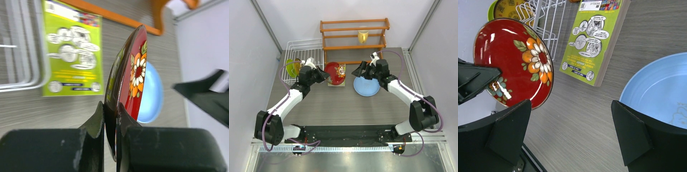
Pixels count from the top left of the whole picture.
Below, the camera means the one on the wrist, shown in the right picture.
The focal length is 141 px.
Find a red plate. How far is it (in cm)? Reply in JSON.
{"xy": [515, 62], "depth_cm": 24.5}
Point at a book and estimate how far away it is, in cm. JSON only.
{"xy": [595, 36], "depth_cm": 31.6}
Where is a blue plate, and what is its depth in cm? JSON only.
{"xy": [658, 89], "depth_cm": 23.8}
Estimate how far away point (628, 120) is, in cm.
10.4
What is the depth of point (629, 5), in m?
0.293
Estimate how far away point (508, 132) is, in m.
0.099
